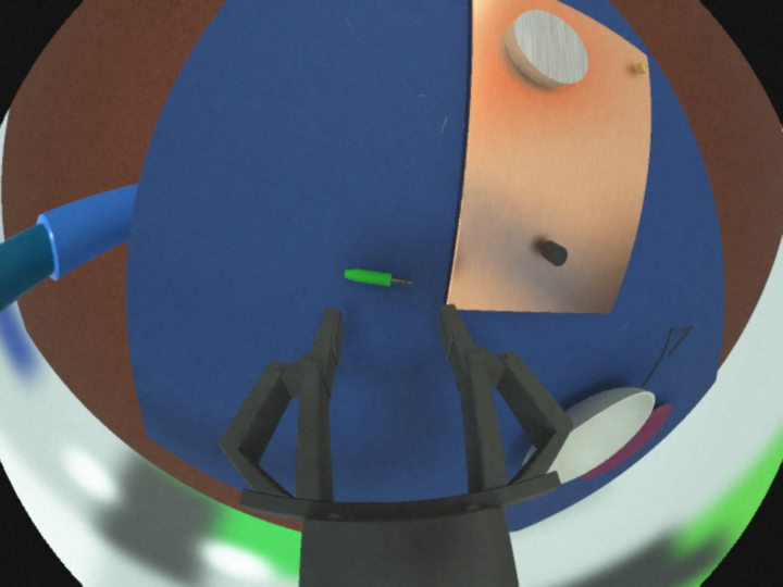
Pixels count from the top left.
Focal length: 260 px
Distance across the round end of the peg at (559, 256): 0.012 m
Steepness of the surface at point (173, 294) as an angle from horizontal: 0°
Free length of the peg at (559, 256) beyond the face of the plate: 0.012 m
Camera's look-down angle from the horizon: 63°
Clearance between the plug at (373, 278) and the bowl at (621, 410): 0.196 m
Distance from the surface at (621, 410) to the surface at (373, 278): 0.353 m
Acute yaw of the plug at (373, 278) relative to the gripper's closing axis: 11°
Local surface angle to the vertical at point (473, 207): 90°
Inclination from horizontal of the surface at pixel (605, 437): 45°
